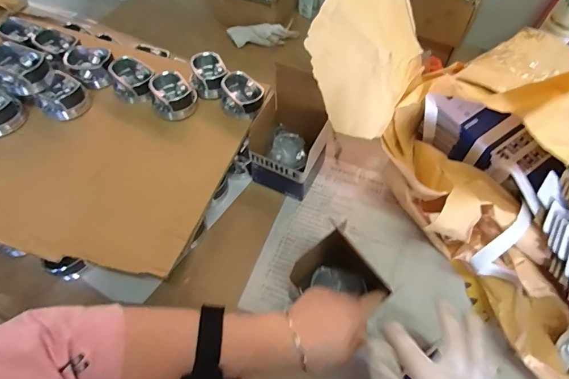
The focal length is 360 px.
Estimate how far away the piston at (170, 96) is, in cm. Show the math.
Endpoints: (172, 70), (172, 121)
Physical span ~ 8.9 cm
Apparent span = 121 - 70 = 51 px
Depth = focal length * physical span / apparent span = 360 * 8.9 / 51 = 62.8 cm
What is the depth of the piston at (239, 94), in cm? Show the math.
Endpoints: (242, 71), (242, 117)
Physical span ~ 8.2 cm
Apparent span = 117 - 71 = 46 px
Depth = focal length * physical span / apparent span = 360 * 8.2 / 46 = 64.2 cm
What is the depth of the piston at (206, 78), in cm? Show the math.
Endpoints: (208, 51), (208, 100)
Physical span ~ 9.0 cm
Apparent span = 100 - 51 = 49 px
Depth = focal length * physical span / apparent span = 360 * 9.0 / 49 = 66.1 cm
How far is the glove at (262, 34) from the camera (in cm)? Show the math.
Endpoints: (230, 39), (298, 32)
Physical span ~ 15.9 cm
Apparent span = sqrt((298 - 230)**2 + (39 - 32)**2) = 68 px
Depth = focal length * physical span / apparent span = 360 * 15.9 / 68 = 84.2 cm
